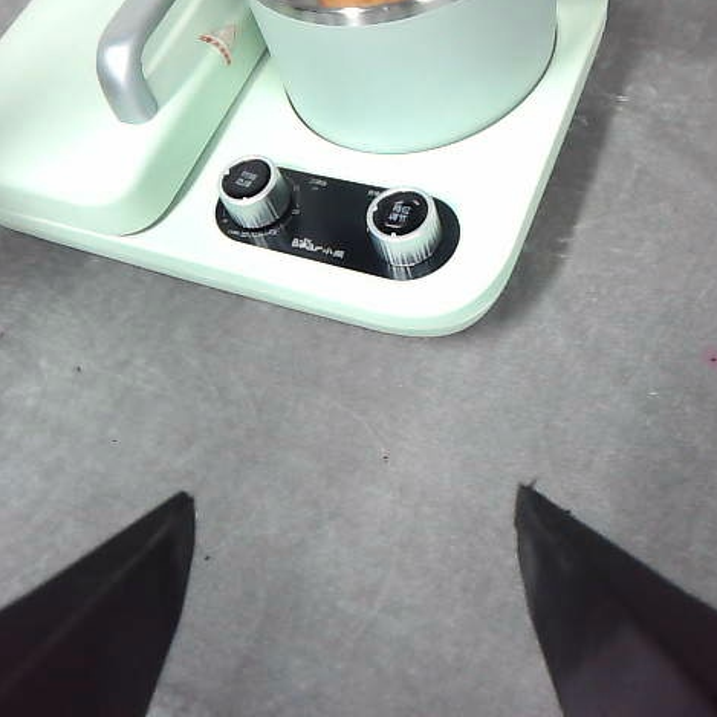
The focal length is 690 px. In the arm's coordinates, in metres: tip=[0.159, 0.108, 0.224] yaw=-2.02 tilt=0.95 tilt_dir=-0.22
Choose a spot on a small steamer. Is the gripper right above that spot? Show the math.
Small steamer: at (402, 68)
Going straight down, the gripper lands at: (492, 660)
Error right in the image: about -0.005 m
Error up in the image: about 0.233 m
Image right, in the arm's axes = (cos(yaw), sin(yaw)) = (cos(-2.02), sin(-2.02)) = (-0.434, -0.901)
Image up, in the arm's axes = (-sin(yaw), cos(yaw)) = (0.901, -0.434)
Move = error right * image right + error up * image up = -0.005 * (-0.434, -0.901) + 0.233 * (0.901, -0.434) = (0.212, -0.097) m
Target = tip + move = (0.159, 0.108) + (0.212, -0.097) = (0.371, 0.011) m
Distance to move = sqrt(0.212^2 + (-0.097)^2) = 0.233 m
Lined up (within 0.02 m)? 0.233 >= 0.02, so no
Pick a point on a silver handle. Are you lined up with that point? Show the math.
Silver handle: at (135, 52)
Going straight down, the gripper lands at: (492, 660)
Error right in the image: about -0.137 m
Error up in the image: about 0.267 m
Image right, in the arm's axes = (cos(yaw), sin(yaw)) = (cos(-2.02), sin(-2.02)) = (-0.434, -0.901)
Image up, in the arm's axes = (-sin(yaw), cos(yaw)) = (0.901, -0.434)
Move = error right * image right + error up * image up = -0.137 * (-0.434, -0.901) + 0.267 * (0.901, -0.434) = (0.300, 0.008) m
Target = tip + move = (0.159, 0.108) + (0.300, 0.008) = (0.459, 0.116) m
Distance to move = sqrt(0.300^2 + 0.008^2) = 0.300 m
Lined up (within 0.02 m)? 0.300 >= 0.02, so no
